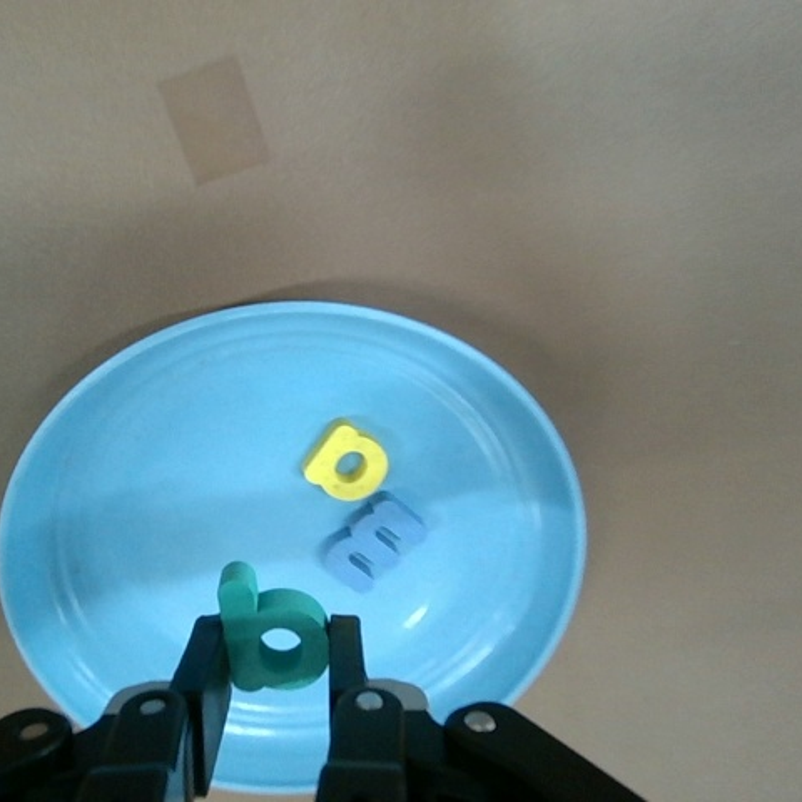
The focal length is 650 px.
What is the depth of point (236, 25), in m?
0.178
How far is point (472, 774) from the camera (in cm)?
10.3
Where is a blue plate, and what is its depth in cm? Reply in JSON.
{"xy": [159, 477], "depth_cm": 22.2}
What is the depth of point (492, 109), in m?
0.191
